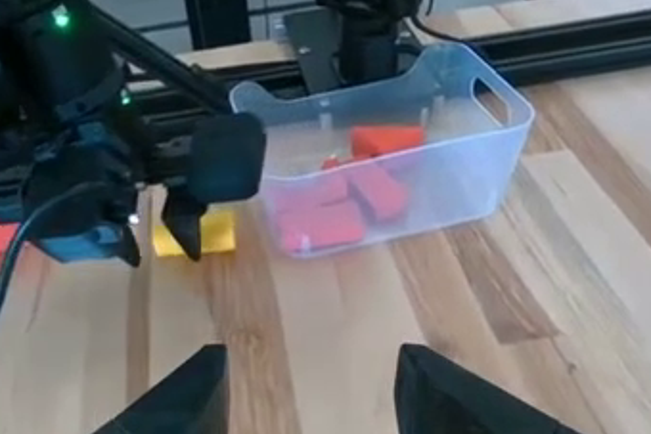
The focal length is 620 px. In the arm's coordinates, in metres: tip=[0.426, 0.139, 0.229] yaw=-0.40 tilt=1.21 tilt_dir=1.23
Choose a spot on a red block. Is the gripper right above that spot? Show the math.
Red block: at (326, 226)
Where the gripper would land: below the picture
Gap right in the picture ≈ 0.010 m
Gap up in the picture ≈ 0.277 m
Picture right, in the arm's axes = (cos(yaw), sin(yaw)) = (cos(-0.40), sin(-0.40)) = (0.921, -0.389)
Picture up, in the arm's axes = (-sin(yaw), cos(yaw)) = (0.389, 0.921)
Move = gap right · picture right + gap up · picture up = 0.010 · (0.921, -0.389) + 0.277 · (0.389, 0.921) = (0.117, 0.251) m
New position = tip + move = (0.426, 0.139) + (0.117, 0.251) = (0.543, 0.390) m
Distance to move = √(0.117² + 0.251²) = 0.277 m
Lined up (within 0.02 m)? 0.277 ≥ 0.02, so no
